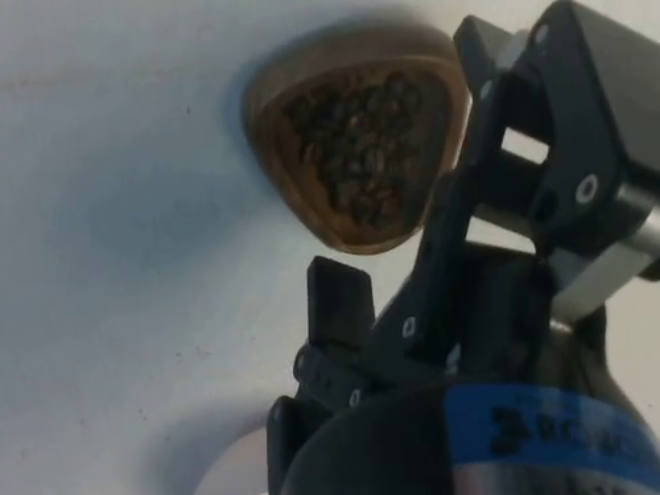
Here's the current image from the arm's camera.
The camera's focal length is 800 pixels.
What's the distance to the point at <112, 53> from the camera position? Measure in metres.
0.262 m

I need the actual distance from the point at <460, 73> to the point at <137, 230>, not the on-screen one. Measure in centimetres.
13.6 cm

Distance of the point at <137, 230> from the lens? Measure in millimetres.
311 mm

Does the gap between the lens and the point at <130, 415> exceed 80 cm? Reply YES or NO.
NO

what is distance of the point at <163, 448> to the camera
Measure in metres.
0.407 m

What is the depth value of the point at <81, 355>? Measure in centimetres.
35.3 cm

